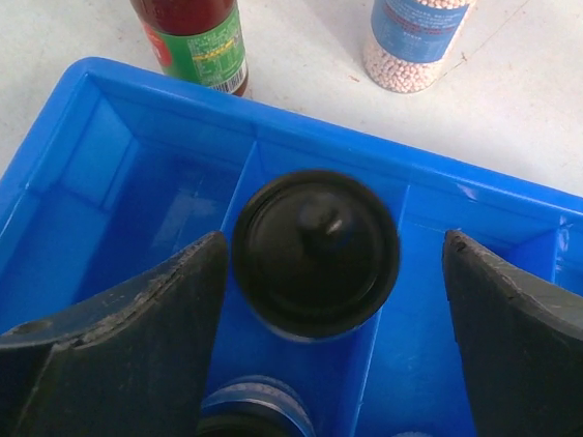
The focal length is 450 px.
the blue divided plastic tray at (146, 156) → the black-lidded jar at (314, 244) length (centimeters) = 16.8
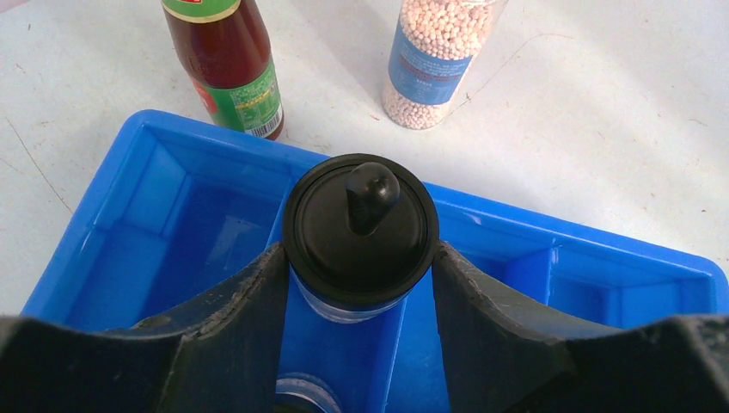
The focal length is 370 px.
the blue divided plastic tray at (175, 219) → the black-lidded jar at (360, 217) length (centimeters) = 19.5
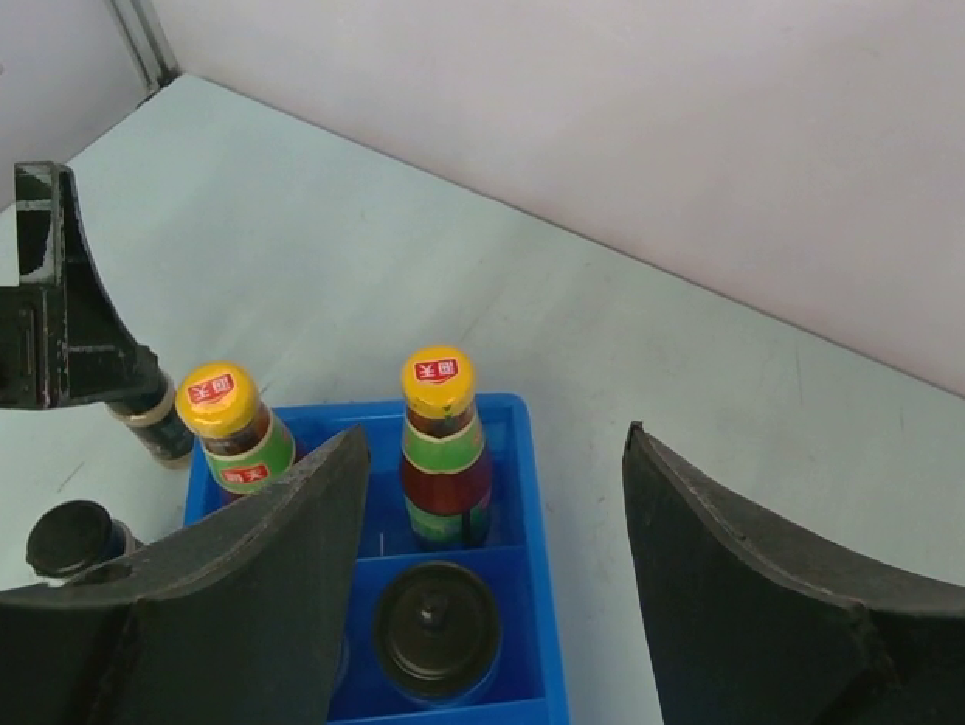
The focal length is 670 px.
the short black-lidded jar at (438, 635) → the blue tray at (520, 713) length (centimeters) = 8.1
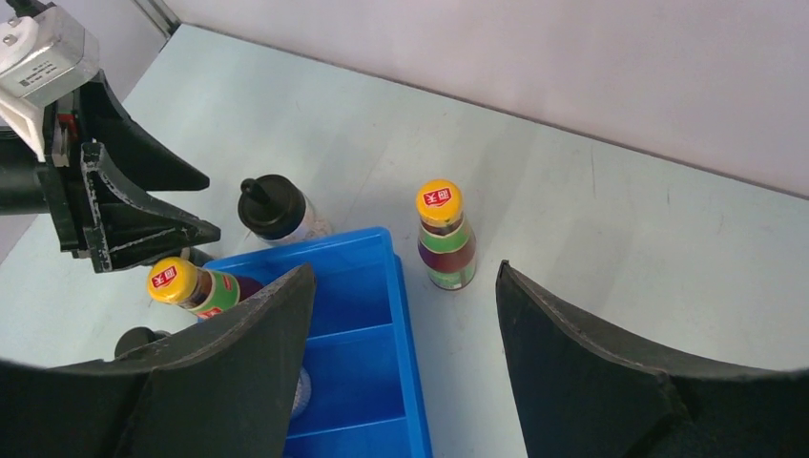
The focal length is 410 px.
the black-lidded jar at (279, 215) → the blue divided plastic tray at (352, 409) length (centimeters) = 21.1
